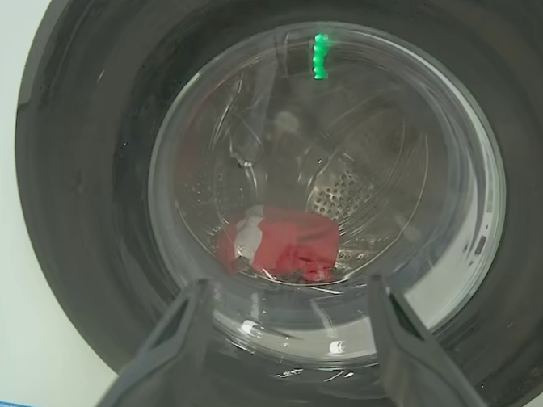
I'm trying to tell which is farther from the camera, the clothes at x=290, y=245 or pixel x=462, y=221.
The more distant is the clothes at x=290, y=245.

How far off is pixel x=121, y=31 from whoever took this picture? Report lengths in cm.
It's 26.6 centimetres away.

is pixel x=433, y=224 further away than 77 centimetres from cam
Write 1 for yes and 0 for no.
0

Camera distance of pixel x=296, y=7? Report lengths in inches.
Pixel x=296, y=7 sits about 10.9 inches away.

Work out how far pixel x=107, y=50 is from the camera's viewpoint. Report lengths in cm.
It's 26.9 centimetres away.

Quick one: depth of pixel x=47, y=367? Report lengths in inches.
I'd estimate 16.4 inches.

